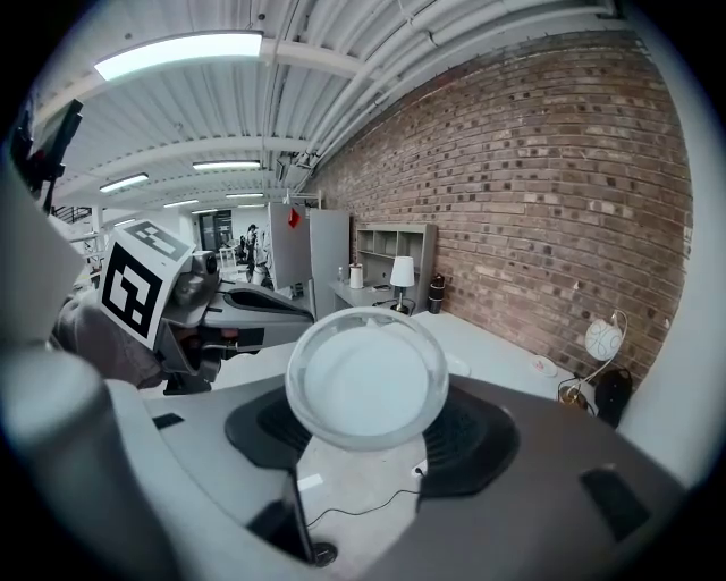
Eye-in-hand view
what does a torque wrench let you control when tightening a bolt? How much torque is applied
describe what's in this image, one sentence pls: A fisheye wrist-camera view shows a round white object with a clear rim held at the gripper, with a white table, a lamp, a shelf unit and a brick wall behind it.
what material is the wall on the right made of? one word Brick
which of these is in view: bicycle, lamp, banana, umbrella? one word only Lamp
Distance, the point at 366,381 to the spot at 377,177? No need to be exact. Tell me briefly. ~1.9 metres
